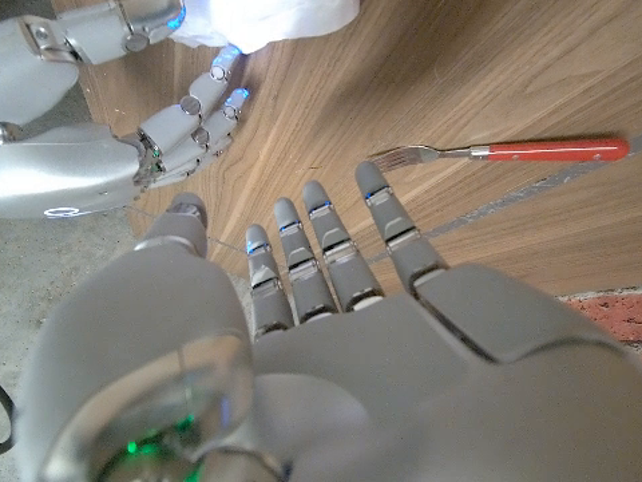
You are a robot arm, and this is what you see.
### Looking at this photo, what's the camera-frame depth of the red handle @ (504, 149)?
281 millimeters

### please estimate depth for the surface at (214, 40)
219 millimeters

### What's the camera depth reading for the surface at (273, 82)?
266 millimeters

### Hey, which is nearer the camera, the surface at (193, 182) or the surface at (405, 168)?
the surface at (405, 168)

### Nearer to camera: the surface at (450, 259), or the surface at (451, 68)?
the surface at (451, 68)

